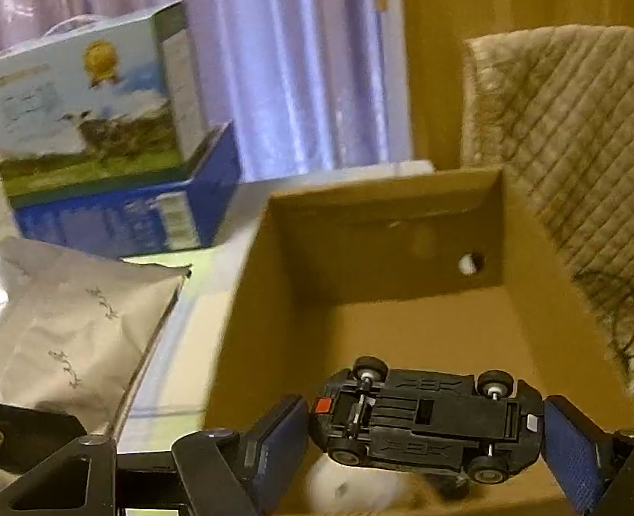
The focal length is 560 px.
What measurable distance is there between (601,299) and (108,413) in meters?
0.83

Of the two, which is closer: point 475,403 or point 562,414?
point 562,414

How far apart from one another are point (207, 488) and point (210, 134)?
0.76 m

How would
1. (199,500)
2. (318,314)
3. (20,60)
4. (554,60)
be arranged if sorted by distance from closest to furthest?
1. (199,500)
2. (318,314)
3. (20,60)
4. (554,60)

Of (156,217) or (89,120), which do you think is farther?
(156,217)

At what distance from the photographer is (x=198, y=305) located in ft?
1.99

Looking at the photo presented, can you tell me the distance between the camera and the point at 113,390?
0.20 meters

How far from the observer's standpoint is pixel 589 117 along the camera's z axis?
71.9 cm

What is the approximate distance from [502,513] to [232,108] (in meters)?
1.59

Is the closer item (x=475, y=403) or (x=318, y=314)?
(x=475, y=403)

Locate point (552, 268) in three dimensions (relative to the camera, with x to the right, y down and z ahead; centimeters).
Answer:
(15.7, 0.7, 35.9)

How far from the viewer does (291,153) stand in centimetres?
170.5

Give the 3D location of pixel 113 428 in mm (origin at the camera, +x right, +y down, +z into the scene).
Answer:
(-76, 60, 192)

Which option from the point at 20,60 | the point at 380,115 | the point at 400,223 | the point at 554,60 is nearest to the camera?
the point at 400,223

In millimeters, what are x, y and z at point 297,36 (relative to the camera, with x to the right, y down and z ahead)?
(-72, -621, 1524)

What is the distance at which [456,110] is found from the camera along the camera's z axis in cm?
79.1

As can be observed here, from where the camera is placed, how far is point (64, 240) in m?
0.71

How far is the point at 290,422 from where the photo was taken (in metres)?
0.12

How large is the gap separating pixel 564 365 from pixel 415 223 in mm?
200

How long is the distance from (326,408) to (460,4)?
0.71 metres

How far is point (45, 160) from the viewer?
25.93 inches

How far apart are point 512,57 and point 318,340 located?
0.46 meters

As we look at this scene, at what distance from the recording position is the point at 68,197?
68.4 cm
